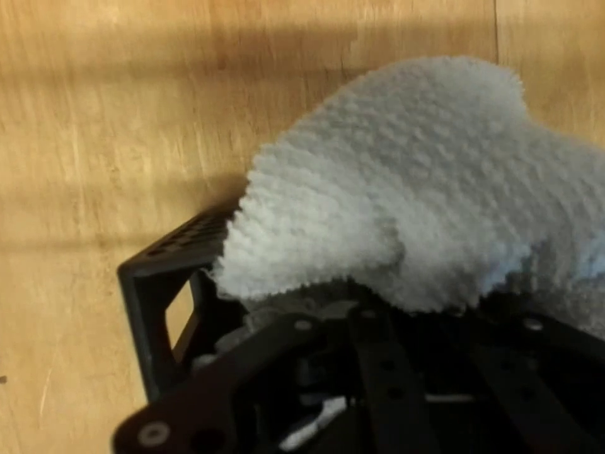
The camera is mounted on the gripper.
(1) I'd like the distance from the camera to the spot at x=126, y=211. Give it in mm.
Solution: About 256 mm.
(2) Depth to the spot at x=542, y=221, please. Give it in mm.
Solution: It's about 111 mm away.
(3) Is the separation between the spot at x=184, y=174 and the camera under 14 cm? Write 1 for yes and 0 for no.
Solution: 0
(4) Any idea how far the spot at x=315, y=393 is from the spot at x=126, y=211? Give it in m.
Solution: It comes to 0.180 m.
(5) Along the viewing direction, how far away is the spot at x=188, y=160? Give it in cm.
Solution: 25.4 cm from the camera.
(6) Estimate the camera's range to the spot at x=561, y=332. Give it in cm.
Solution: The camera is 10.9 cm from the spot at x=561, y=332.
